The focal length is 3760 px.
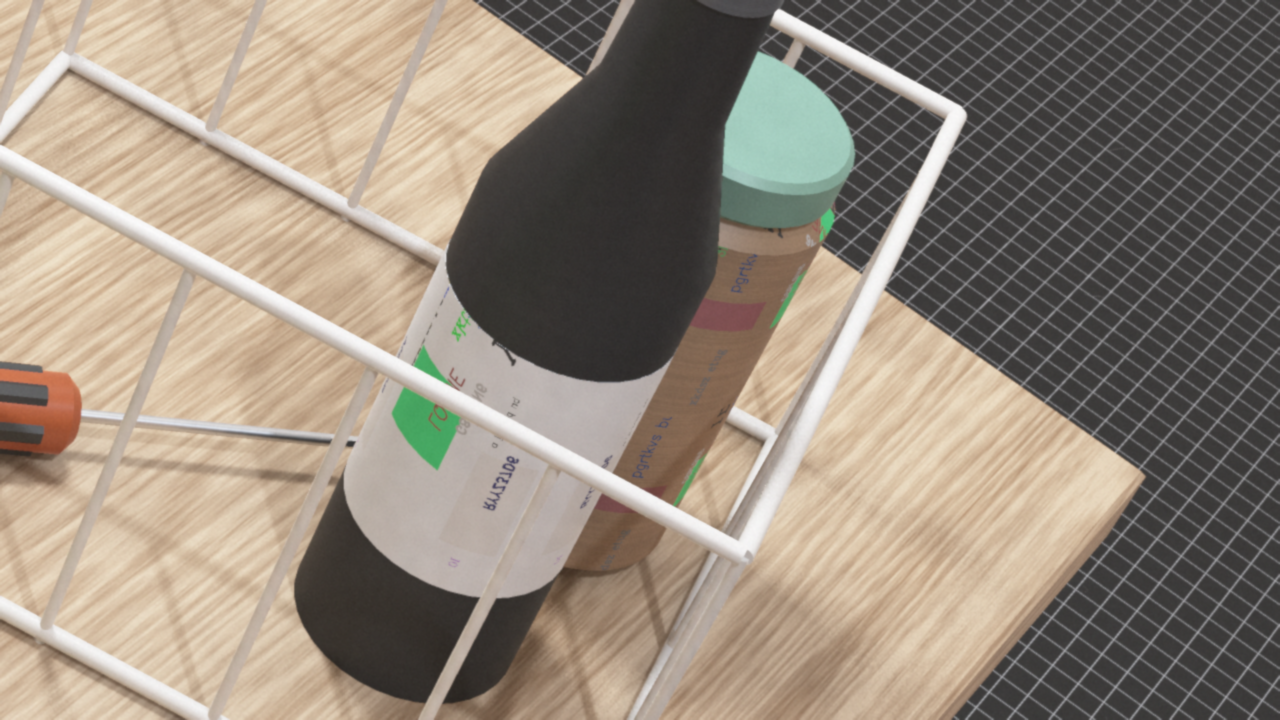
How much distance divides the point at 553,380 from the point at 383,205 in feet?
0.735

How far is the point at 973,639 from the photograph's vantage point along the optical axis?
3.427ft

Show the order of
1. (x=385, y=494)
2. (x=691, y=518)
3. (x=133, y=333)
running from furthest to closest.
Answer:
(x=133, y=333)
(x=385, y=494)
(x=691, y=518)

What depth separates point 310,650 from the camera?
3.096 feet

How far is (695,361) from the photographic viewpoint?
0.948 m

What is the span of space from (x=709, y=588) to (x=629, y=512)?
8.1 centimetres

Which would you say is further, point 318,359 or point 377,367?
point 318,359

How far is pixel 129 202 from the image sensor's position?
104.4cm

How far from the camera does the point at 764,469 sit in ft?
3.317

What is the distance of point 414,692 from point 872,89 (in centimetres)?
159.7

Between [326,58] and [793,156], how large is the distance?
244 mm

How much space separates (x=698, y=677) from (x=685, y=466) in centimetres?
5.7

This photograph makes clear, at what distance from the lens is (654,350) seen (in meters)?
0.878

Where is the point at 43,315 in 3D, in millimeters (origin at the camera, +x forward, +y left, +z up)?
(997, 158, 12)

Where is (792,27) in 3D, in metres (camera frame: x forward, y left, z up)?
(0.995, -0.040, 0.088)

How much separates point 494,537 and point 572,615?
8.8 cm

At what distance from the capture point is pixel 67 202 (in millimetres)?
834

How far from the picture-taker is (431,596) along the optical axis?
3.019 feet

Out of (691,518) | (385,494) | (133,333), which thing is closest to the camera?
(691,518)

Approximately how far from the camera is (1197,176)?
2577 millimetres

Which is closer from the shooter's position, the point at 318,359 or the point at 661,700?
the point at 661,700

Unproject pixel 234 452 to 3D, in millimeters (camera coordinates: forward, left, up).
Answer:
(986, 106, -24)
